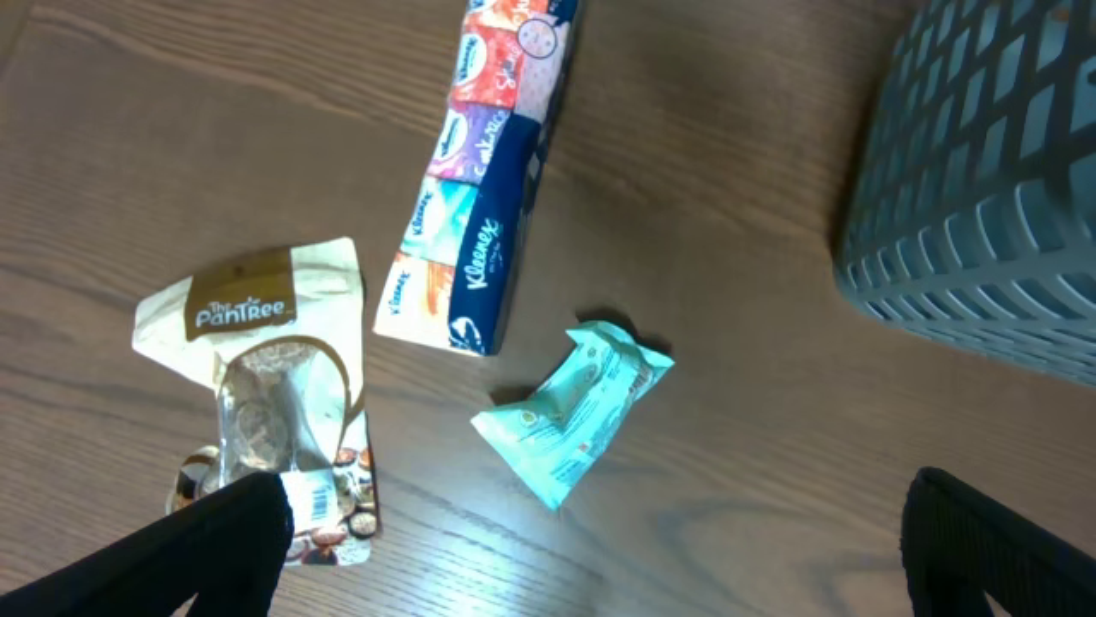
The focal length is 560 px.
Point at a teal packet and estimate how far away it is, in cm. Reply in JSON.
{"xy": [550, 431], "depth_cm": 35.0}
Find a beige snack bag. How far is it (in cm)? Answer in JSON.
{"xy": [252, 326], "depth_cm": 36.4}
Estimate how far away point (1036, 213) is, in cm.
19.0
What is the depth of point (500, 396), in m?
0.397
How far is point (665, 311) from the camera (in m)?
0.401
